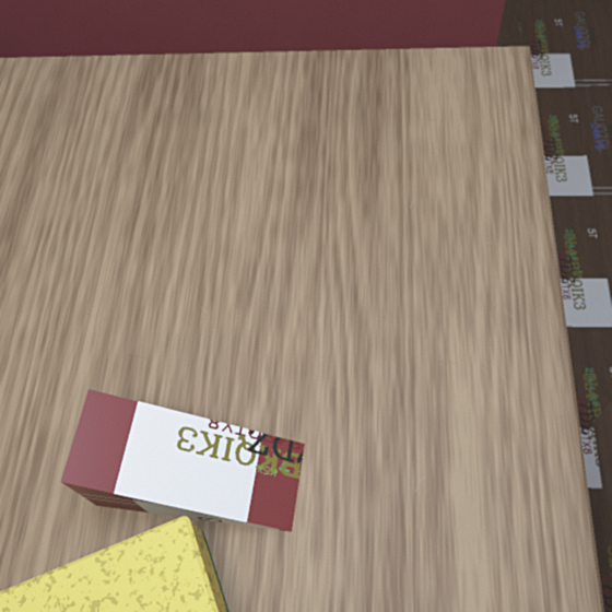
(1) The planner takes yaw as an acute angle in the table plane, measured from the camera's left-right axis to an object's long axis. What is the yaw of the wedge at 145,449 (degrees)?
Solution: 8
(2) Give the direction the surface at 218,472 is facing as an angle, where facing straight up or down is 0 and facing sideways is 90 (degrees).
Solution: 26
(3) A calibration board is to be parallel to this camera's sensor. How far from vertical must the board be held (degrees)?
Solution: 62
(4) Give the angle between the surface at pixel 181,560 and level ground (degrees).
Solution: 0
